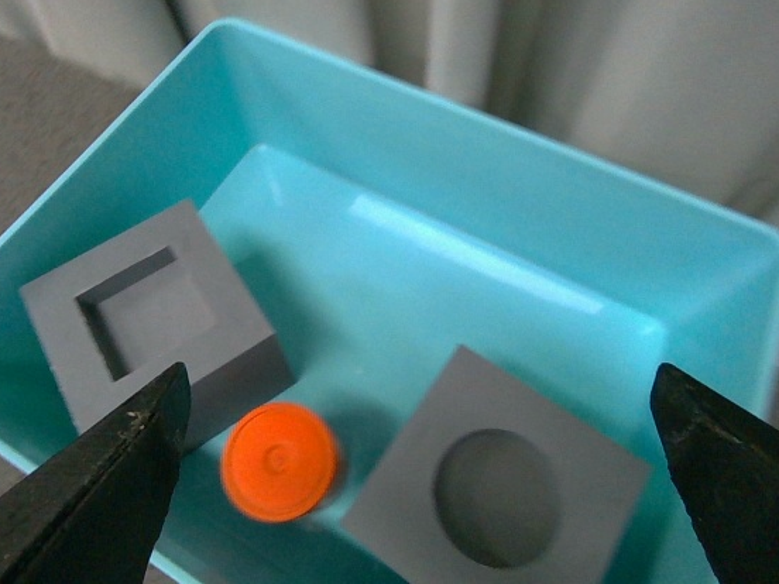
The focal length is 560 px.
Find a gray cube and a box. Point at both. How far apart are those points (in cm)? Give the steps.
Gray cube: at (154, 298), depth ~ 27.3 cm
Box: at (398, 224), depth ~ 36.8 cm
Offset in the image plane ~ 13.1 cm
Depth offset = 36.8 - 27.3 = 9.5 cm
Distance = sqrt(offset in the image plane**2 + depth offset**2) = sqrt(13.1**2 + 9.5**2) = 16.2 cm
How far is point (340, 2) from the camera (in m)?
0.278
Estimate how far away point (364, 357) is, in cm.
32.6
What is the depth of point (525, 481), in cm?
22.5
